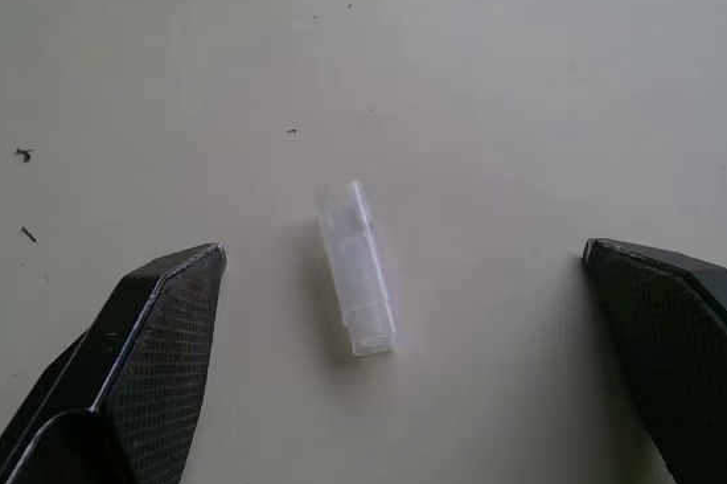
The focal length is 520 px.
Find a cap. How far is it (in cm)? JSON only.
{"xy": [356, 266], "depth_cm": 9.8}
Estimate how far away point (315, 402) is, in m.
0.094
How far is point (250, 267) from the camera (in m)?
0.106
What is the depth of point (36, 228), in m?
0.114
